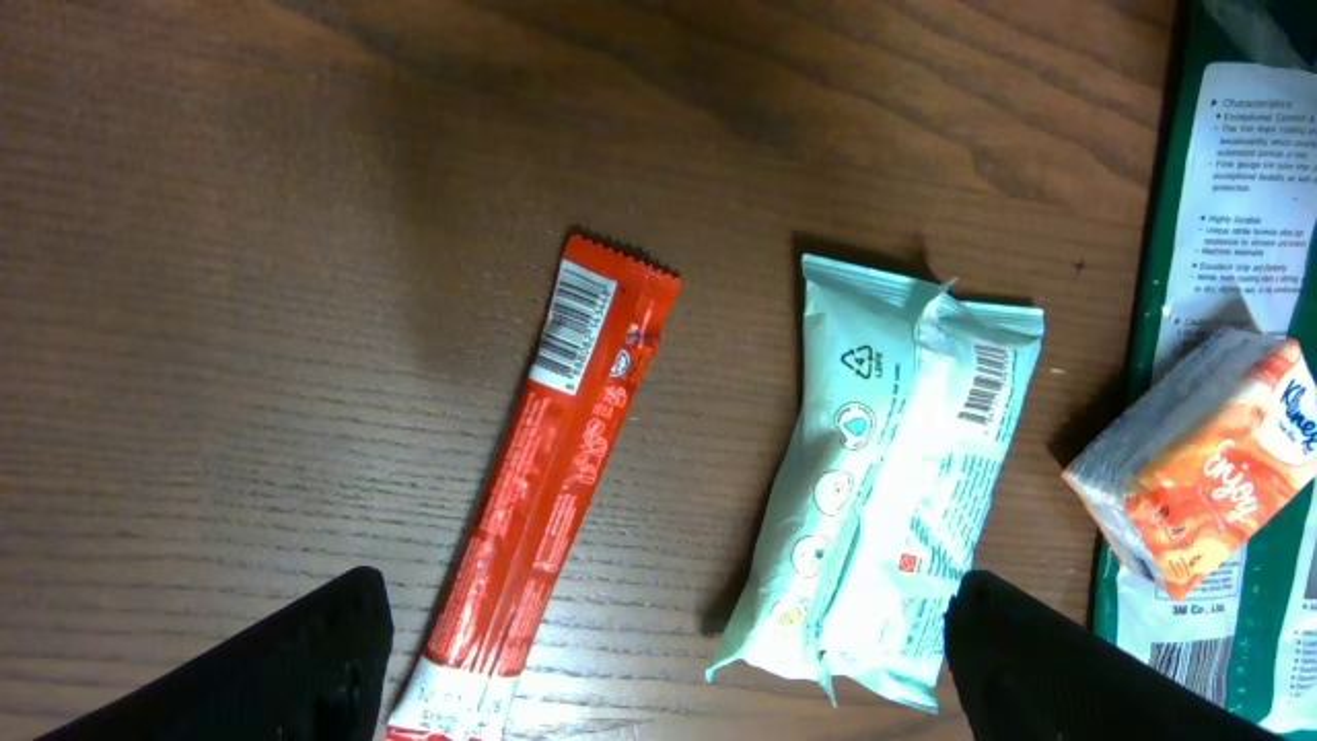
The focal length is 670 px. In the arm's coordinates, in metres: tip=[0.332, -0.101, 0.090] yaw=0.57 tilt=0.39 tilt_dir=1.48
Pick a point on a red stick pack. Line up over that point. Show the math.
Red stick pack: pixel (614, 295)
Where the gripper would land: (577, 444)
Offset right in the image ≈ 0.011 m
Offset up in the image ≈ 0.041 m
Image right, in the arm's axes = (cos(yaw), sin(yaw)) = (cos(0.57), sin(0.57)) = (0.842, 0.540)
Image up, in the arm's axes = (-sin(yaw), cos(yaw)) = (-0.540, 0.842)
Move = offset right * image right + offset up * image up = 0.011 * (0.842, 0.540) + 0.041 * (-0.540, 0.842) = (-0.013, 0.040) m
Goal = tip + move = (0.332, -0.101) + (-0.013, 0.040) = (0.319, -0.061) m
Length of the move = sqrt((-0.013)^2 + 0.040^2) = 0.042 m
Lined up before the move (within 0.02 m)? 0.042 >= 0.02, so no
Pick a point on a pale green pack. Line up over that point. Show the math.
Pale green pack: pixel (920, 359)
Where the gripper would land: (577, 444)
Offset right in the image ≈ 0.092 m
Offset up in the image ≈ 0.024 m
Image right, in the arm's axes = (cos(yaw), sin(yaw)) = (cos(0.57), sin(0.57)) = (0.842, 0.540)
Image up, in the arm's axes = (-sin(yaw), cos(yaw)) = (-0.540, 0.842)
Move = offset right * image right + offset up * image up = 0.092 * (0.842, 0.540) + 0.024 * (-0.540, 0.842) = (0.065, 0.070) m
Goal = tip + move = (0.332, -0.101) + (0.065, 0.070) = (0.397, -0.031) m
Length of the move = sqrt(0.065^2 + 0.070^2) = 0.096 m
Lined up before the move (within 0.02 m)? 0.096 >= 0.02, so no
